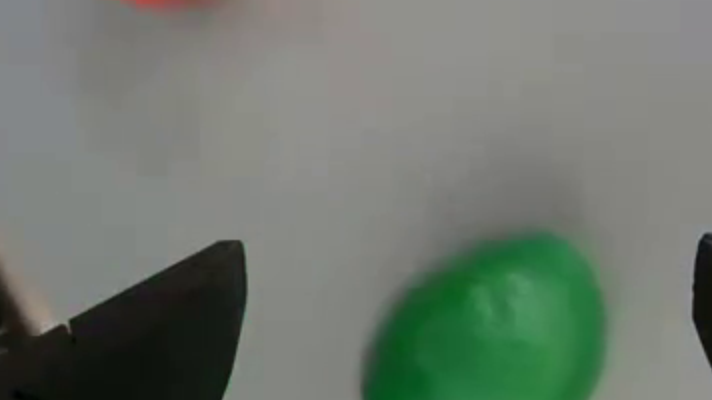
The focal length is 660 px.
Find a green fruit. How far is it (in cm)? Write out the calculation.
Position in the image: (489, 357)
Edges: (363, 384), (604, 336)
Size in pixels = sqrt((604 - 363)^2 + (384 - 336)^2) = 246 px
Real size: about 7.6 cm
Distance from the camera = focal length * real size / size in pixels = 660 * 7.6 / 246 = 20.4 cm
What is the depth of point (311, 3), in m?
0.25
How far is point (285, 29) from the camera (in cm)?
25.6
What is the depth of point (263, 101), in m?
0.26
